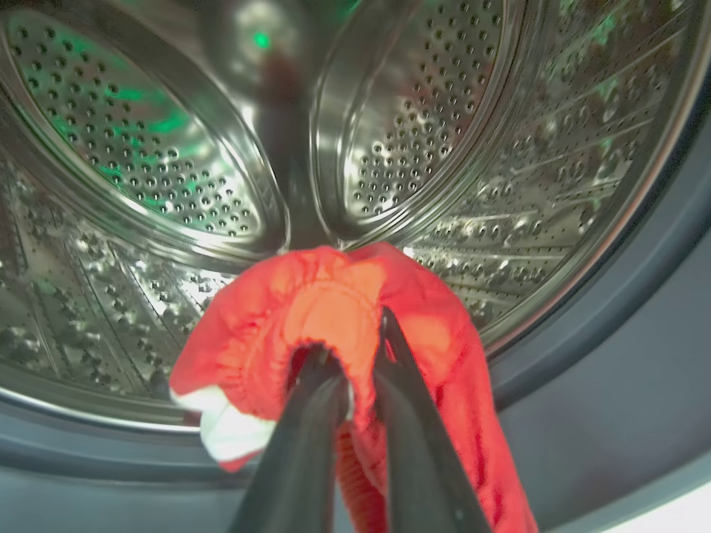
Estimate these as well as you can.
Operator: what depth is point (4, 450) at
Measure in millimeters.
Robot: It's 159 mm away.
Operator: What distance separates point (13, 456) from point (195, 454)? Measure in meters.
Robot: Somewhere around 0.081 m.
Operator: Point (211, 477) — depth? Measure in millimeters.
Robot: Estimated at 193 mm.
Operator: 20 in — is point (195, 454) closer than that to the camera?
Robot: Yep.
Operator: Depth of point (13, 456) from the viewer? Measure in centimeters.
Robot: Approximately 16.1 cm.
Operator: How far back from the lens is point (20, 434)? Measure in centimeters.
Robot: The depth is 17.0 cm.
